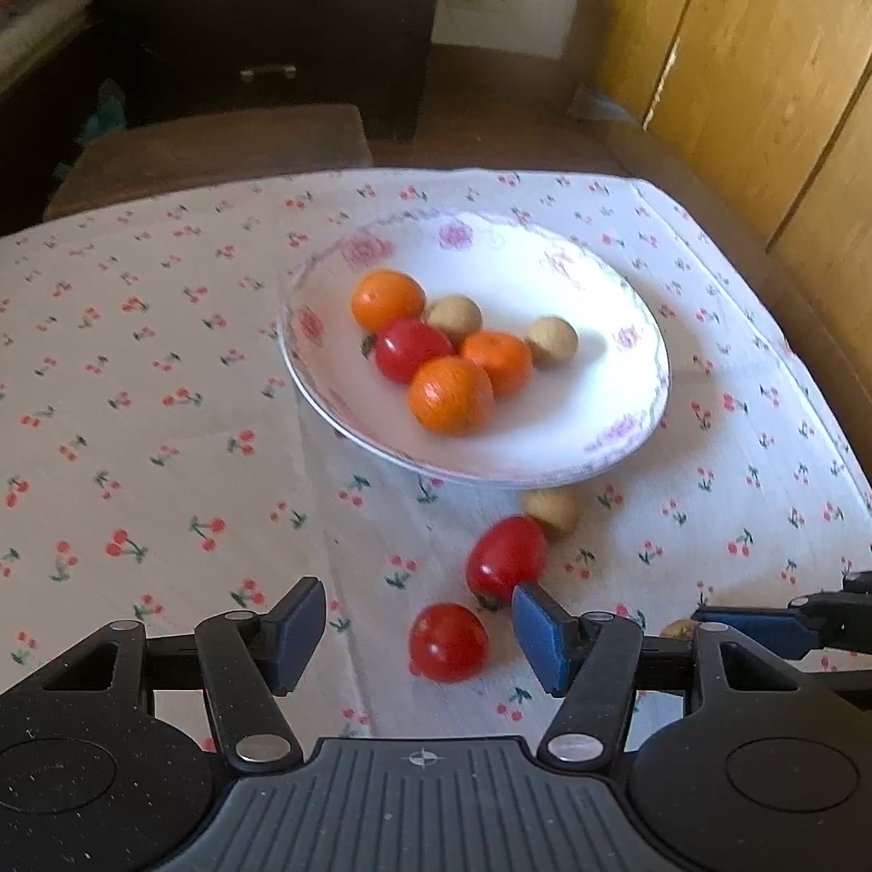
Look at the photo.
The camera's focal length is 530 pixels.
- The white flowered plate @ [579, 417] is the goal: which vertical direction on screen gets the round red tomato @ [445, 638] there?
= up
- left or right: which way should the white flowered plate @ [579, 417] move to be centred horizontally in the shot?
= left
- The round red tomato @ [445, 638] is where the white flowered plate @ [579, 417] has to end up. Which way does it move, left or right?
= left
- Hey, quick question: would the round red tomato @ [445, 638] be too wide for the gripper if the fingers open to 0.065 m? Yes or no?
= No
